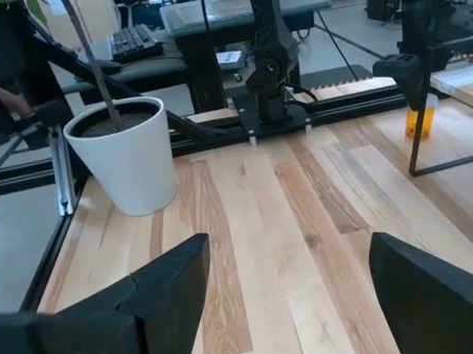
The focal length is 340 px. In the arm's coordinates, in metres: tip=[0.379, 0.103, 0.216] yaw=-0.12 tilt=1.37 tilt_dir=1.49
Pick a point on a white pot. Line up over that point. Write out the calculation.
White pot: at (125, 151)
Going straight down, the gripper lands: below the image
Gap right in the image ≈ -0.200 m
Gap up in the image ≈ 0.309 m
Image right, in the arm's axes = (cos(yaw), sin(yaw)) = (cos(-0.12), sin(-0.12)) = (0.993, -0.120)
Image up, in the arm's axes = (-sin(yaw), cos(yaw)) = (0.120, 0.993)
Move = gap right · image right + gap up · image up = -0.200 · (0.993, -0.120) + 0.309 · (0.120, 0.993) = (-0.162, 0.331) m
Target = tip + move = (0.379, 0.103) + (-0.162, 0.331) = (0.217, 0.434) m
Length of the move = √((-0.162)² + 0.331²) = 0.369 m
Lined up before the move (within 0.02 m)? 0.369 ≥ 0.02, so no
